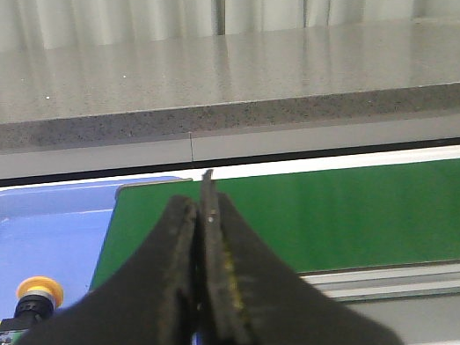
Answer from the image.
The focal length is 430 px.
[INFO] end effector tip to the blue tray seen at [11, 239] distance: 44.3 centimetres
